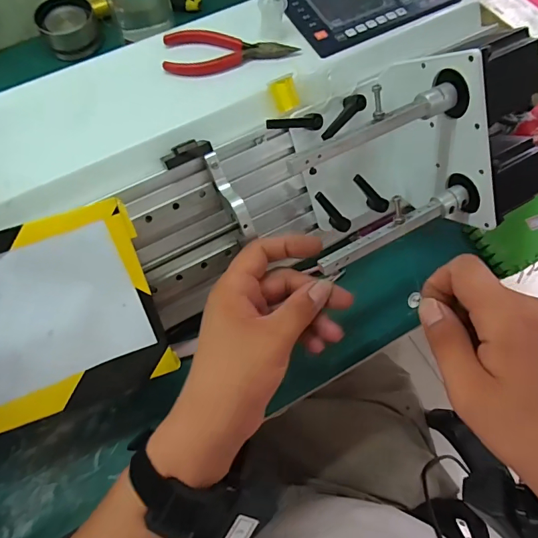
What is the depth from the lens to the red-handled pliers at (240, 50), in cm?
38.5
